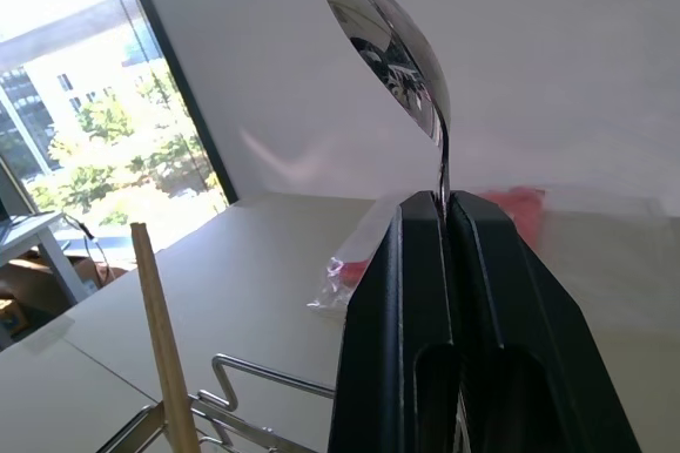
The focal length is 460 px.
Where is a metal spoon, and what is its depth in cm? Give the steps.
Location: (377, 26)
Opposite edges: (386, 87), (436, 61)
Apparent size = √((436 − 386)² + (87 − 61)²) = 56 px
Actual size ≈ 1.3 cm
Depth = focal length × actual size ÷ apparent size = 460 × 1.3 ÷ 56 = 10.7 cm
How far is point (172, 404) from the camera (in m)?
0.207
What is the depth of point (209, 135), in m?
1.080
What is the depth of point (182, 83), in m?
1.031
